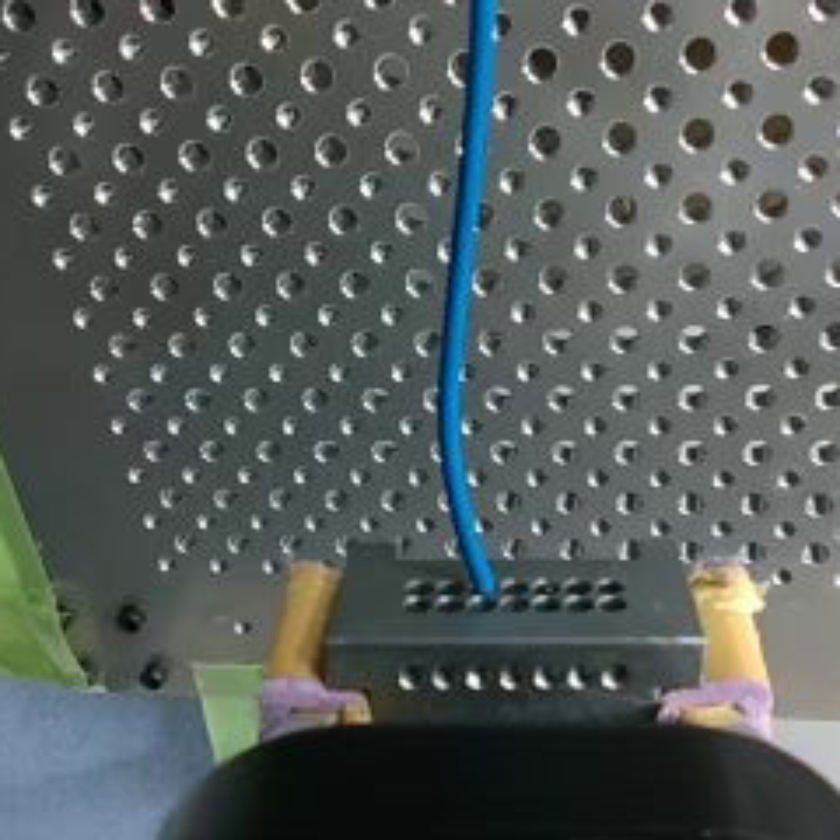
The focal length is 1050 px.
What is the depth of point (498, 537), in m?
0.359
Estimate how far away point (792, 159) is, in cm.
27.6
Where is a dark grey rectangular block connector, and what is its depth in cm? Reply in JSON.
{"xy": [568, 649], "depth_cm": 10.7}
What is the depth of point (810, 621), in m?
0.361
